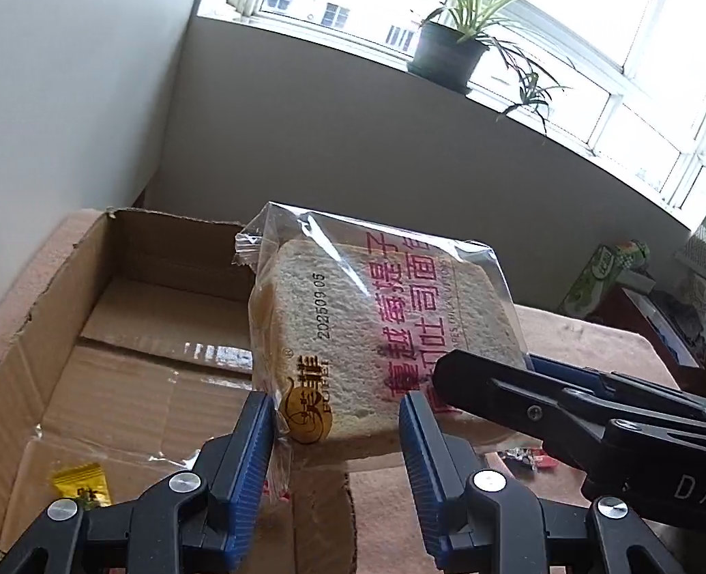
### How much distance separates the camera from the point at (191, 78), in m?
Roughly 0.66 m.

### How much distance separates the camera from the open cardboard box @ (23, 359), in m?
Roughly 0.16 m.

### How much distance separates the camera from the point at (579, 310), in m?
Roughly 1.07 m.

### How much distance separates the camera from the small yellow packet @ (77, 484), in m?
Roughly 0.16 m.

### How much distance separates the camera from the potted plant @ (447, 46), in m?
Roughly 0.70 m.

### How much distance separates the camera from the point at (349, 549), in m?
Roughly 0.14 m.

